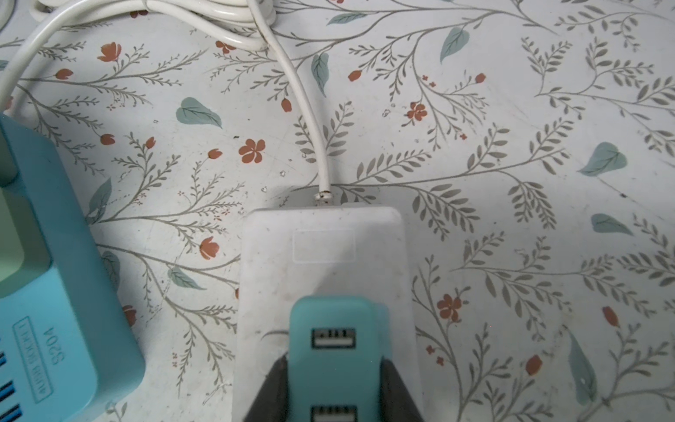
Looking at the teal two-port plug at pixel (x=333, y=379) and the white power strip at pixel (x=321, y=253), the one further back is the white power strip.
The z-distance from the camera to the surface at (x=382, y=395) is 8.0 cm.
Of the two, the surface at (x=555, y=299) and the surface at (x=560, y=29), the one nearest the camera is the surface at (x=555, y=299).
The estimated depth of the surface at (x=250, y=388) from the camera is 12.0 cm.
The depth of the surface at (x=603, y=368) is 15.0 cm.
Between the surface at (x=666, y=40) and the surface at (x=78, y=383), the one that lies farther from the camera is the surface at (x=666, y=40).
